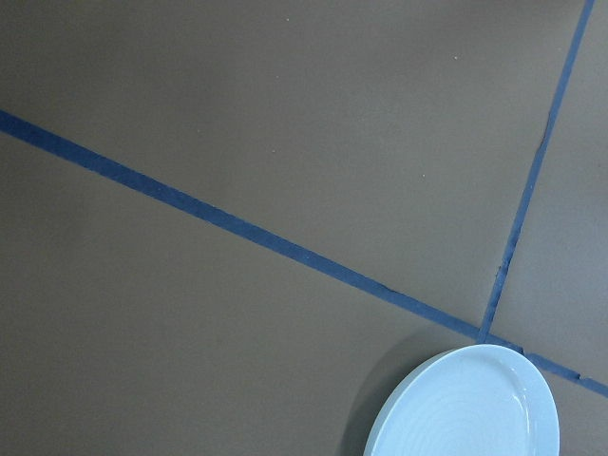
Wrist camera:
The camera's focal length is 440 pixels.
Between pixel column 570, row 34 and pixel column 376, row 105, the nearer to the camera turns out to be pixel column 376, row 105.
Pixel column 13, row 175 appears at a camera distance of 8.7 inches.
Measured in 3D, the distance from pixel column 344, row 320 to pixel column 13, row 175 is 8.3 inches.
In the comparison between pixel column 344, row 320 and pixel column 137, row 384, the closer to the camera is pixel column 137, row 384.
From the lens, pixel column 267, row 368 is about 11.0 inches away.
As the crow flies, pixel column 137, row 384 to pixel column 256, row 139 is 6.2 inches.
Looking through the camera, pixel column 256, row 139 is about 10.6 inches away.
